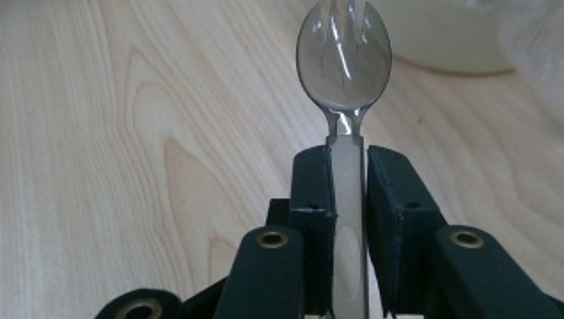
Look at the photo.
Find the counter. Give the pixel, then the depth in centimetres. <73, 119>, 20.1 cm
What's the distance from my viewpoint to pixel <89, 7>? 24.8 cm
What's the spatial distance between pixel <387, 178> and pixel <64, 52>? 21.4 cm
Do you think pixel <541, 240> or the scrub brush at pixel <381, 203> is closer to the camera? I can't spot any scrub brush.
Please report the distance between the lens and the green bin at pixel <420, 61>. I don't see a green bin.
